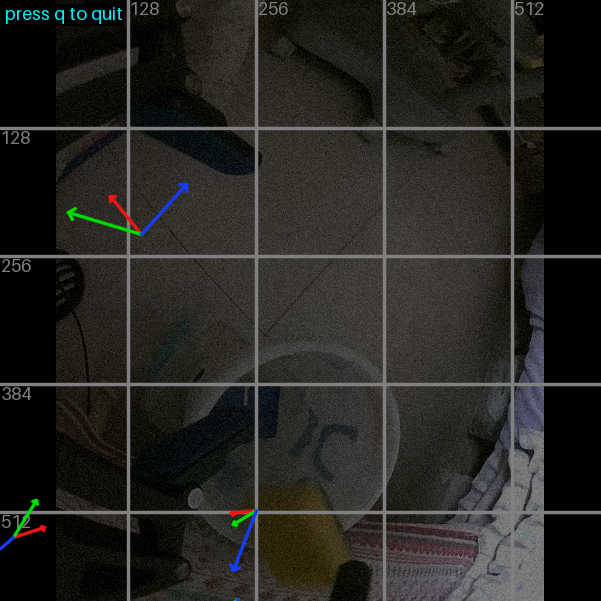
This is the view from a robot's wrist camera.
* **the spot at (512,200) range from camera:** 1042 millimeters.
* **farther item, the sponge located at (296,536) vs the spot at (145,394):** The spot at (145,394).
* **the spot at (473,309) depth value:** 809 millimeters.
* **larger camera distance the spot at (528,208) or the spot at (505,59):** The spot at (528,208).
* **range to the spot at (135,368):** 412 millimeters.
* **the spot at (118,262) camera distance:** 413 millimeters.
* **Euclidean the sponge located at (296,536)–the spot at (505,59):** 862 millimeters.
